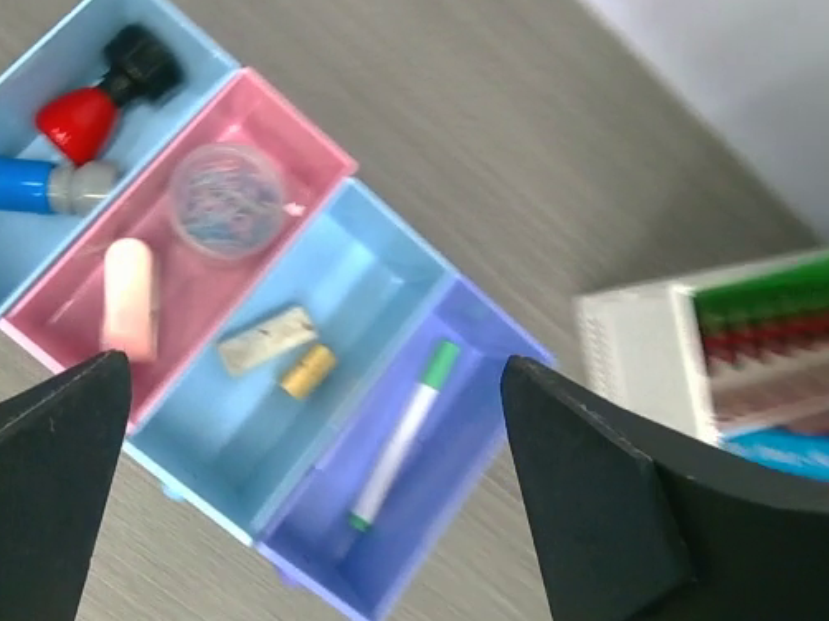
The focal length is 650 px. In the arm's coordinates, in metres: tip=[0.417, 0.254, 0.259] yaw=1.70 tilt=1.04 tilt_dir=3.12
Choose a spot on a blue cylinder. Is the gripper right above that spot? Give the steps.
Blue cylinder: pixel (33, 184)
Where the gripper would land: (217, 378)
Offset right in the image ≈ -0.099 m
Offset up in the image ≈ 0.095 m
Image right, in the arm's axes = (cos(yaw), sin(yaw)) = (cos(1.70), sin(1.70)) = (-0.129, 0.992)
Image up, in the arm's axes = (-sin(yaw), cos(yaw)) = (-0.992, -0.129)
Move = offset right * image right + offset up * image up = -0.099 * (-0.129, 0.992) + 0.095 * (-0.992, -0.129) = (-0.081, -0.110) m
New position = tip + move = (0.417, 0.254) + (-0.081, -0.110) = (0.336, 0.144) m
Distance to move = sqrt((-0.081)^2 + (-0.110)^2) = 0.137 m
Lined up (within 0.02 m)? 0.137 >= 0.02, so no
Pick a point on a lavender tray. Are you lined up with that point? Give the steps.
Lavender tray: pixel (453, 421)
Where the gripper would land: (217, 378)
Offset right in the image ≈ 0.137 m
Offset up in the image ≈ -0.025 m
Image right, in the arm's axes = (cos(yaw), sin(yaw)) = (cos(1.70), sin(1.70)) = (-0.129, 0.992)
Image up, in the arm's axes = (-sin(yaw), cos(yaw)) = (-0.992, -0.129)
Move = offset right * image right + offset up * image up = 0.137 * (-0.129, 0.992) + (-0.025) * (-0.992, -0.129) = (0.007, 0.139) m
New position = tip + move = (0.417, 0.254) + (0.007, 0.139) = (0.424, 0.393) m
Distance to move = sqrt(0.007^2 + 0.139^2) = 0.139 m
Lined up (within 0.02 m)? 0.139 >= 0.02, so no
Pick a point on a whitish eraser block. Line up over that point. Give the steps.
Whitish eraser block: pixel (266, 339)
Where the gripper would land: (217, 378)
Offset right in the image ≈ 0.025 m
Offset up in the image ≈ 0.021 m
Image right, in the arm's axes = (cos(yaw), sin(yaw)) = (cos(1.70), sin(1.70)) = (-0.129, 0.992)
Image up, in the arm's axes = (-sin(yaw), cos(yaw)) = (-0.992, -0.129)
Move = offset right * image right + offset up * image up = 0.025 * (-0.129, 0.992) + 0.021 * (-0.992, -0.129) = (-0.024, 0.022) m
New position = tip + move = (0.417, 0.254) + (-0.024, 0.022) = (0.393, 0.276) m
Distance to move = sqrt((-0.024)^2 + 0.022^2) = 0.033 m
Lined up before the move (within 0.02 m)? 0.033 >= 0.02, so no
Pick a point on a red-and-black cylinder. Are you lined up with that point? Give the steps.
Red-and-black cylinder: pixel (98, 94)
Where the gripper would land: (217, 378)
Offset right in the image ≈ -0.070 m
Offset up in the image ≈ 0.145 m
Image right, in the arm's axes = (cos(yaw), sin(yaw)) = (cos(1.70), sin(1.70)) = (-0.129, 0.992)
Image up, in the arm's axes = (-sin(yaw), cos(yaw)) = (-0.992, -0.129)
Move = offset right * image right + offset up * image up = -0.070 * (-0.129, 0.992) + 0.145 * (-0.992, -0.129) = (-0.135, -0.088) m
New position = tip + move = (0.417, 0.254) + (-0.135, -0.088) = (0.282, 0.166) m
Distance to move = sqrt((-0.135)^2 + (-0.088)^2) = 0.161 m
Lined up (within 0.02 m)? 0.161 >= 0.02, so no
